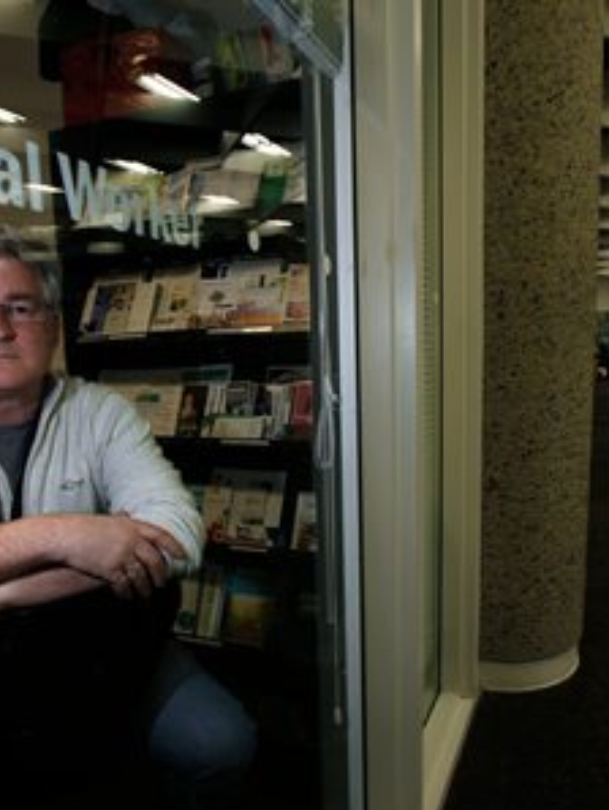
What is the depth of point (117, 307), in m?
1.855
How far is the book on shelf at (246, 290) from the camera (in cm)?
183.8
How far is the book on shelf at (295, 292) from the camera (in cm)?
180.5
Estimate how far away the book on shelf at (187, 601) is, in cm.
202.4
